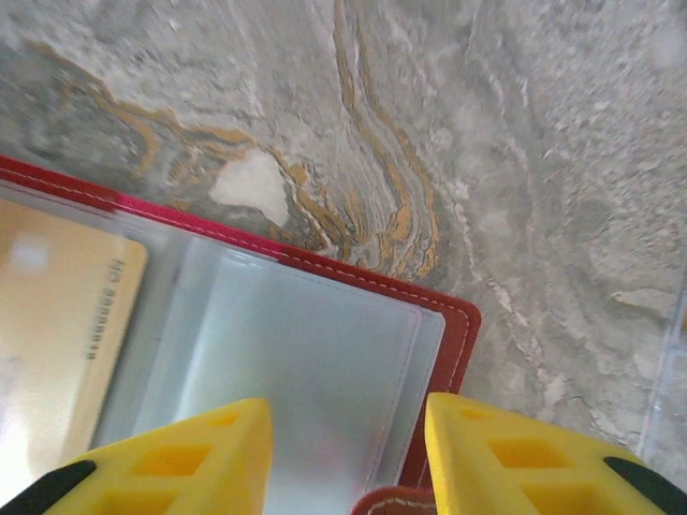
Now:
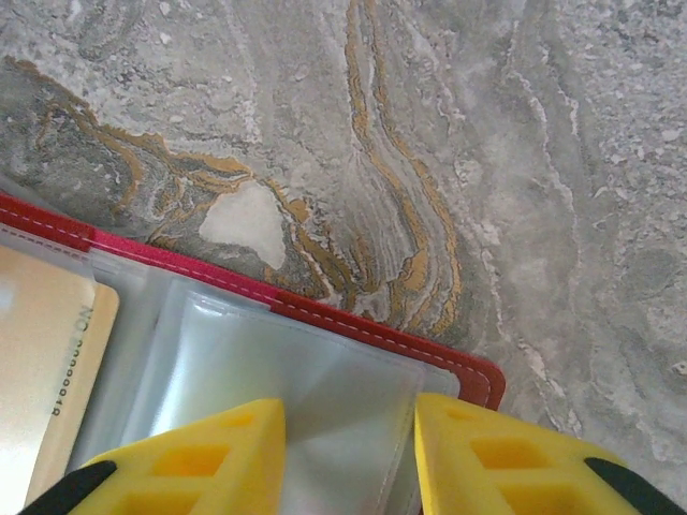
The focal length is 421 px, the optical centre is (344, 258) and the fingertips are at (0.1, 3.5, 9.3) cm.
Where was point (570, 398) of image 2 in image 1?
[532, 326]
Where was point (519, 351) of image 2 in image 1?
[488, 288]
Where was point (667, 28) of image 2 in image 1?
[593, 19]
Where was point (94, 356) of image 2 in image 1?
[126, 304]
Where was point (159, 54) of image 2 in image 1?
[169, 38]
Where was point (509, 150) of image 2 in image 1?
[473, 120]
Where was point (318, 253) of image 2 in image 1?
[316, 211]
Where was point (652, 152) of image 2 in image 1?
[586, 120]
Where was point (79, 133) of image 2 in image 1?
[97, 109]
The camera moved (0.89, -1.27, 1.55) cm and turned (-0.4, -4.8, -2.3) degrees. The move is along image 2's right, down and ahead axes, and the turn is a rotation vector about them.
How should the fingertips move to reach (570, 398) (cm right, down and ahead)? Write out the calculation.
Match in image 1: (532, 326)
Lens distortion: small
Without the rotation = (532, 326) rotated by (0.4, 4.8, 2.3) degrees = (573, 334)
Disparity in y = 334 - 398 = -64 px
Pixels from centre = 334 - 258 = 76 px
Depth = (focal length * move down - pixels from centre * move ahead) / disparity = (421 * (-1.27) - 76 * 1.55) / (-64) = (-534.67 - 117.8) / (-64) = -652.47 / (-64) = 10.2 cm
Right of the camera = (x - centre x) * depth / focal length = (570 - 344) * 10.2 / 421 = 5.5 cm
Down from the camera = (y - centre y) * depth / focal length = (398 - 258) * 10.2 / 421 = 3.4 cm
From the fingertips = (right, down, depth) - fingertips = (5.5, 3.4, 10.2) - (0.1, 3.5, 9.3) = (5.4, -0.1, 0.9) cm
Between the fingers? no
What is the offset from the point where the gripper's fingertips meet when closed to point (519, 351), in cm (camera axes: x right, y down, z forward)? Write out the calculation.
Match in image 1: (488, 288)
Lens distortion: small
Without the rotation = (488, 288) rotated by (0.4, 4.8, 2.3) degrees = (527, 293)
Disparity in y = 293 - 351 = -58 px
Pixels from centre = 293 - 258 = 35 px
Depth = (focal length * move down - pixels from centre * move ahead) / disparity = (421 * (-1.27) - 35 * 1.55) / (-58) = (-534.67 - 54.25) / (-58) = -588.92 / (-58) = 10.2 cm
Right of the camera = (x - centre x) * depth / focal length = (519 - 344) * 10.2 / 421 = 4.2 cm
Down from the camera = (y - centre y) * depth / focal length = (351 - 258) * 10.2 / 421 = 2.3 cm
From the fingertips = (right, down, depth) - fingertips = (4.2, 2.3, 10.2) - (0.1, 3.5, 9.3) = (4.1, -1.2, 0.9) cm
Between the fingers? maybe
